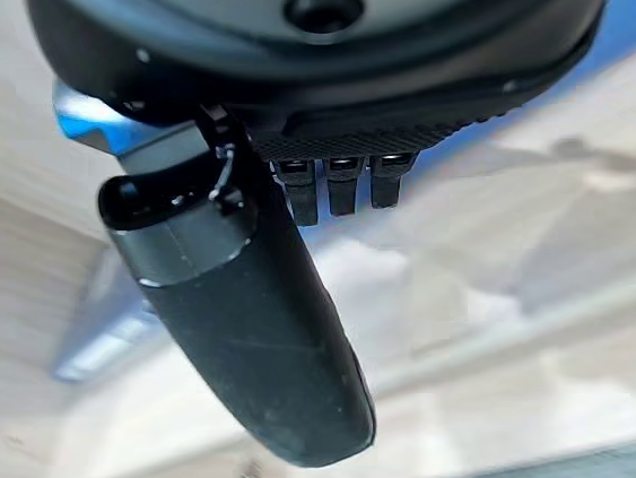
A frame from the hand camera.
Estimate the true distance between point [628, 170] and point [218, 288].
16.5 centimeters
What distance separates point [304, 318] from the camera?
7.0 centimeters
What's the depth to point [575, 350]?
12.7 centimeters
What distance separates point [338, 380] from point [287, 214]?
4.2 centimeters
